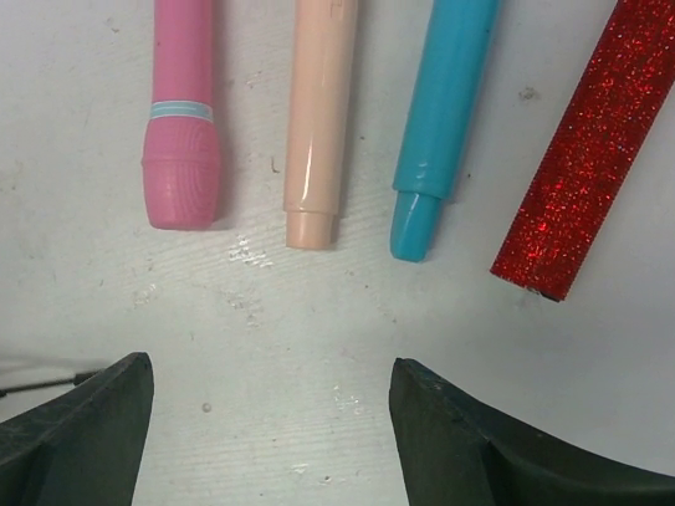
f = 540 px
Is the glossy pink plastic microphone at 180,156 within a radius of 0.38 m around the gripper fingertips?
yes
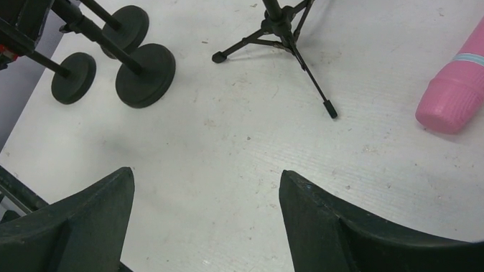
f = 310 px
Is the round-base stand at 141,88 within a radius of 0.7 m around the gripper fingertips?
yes
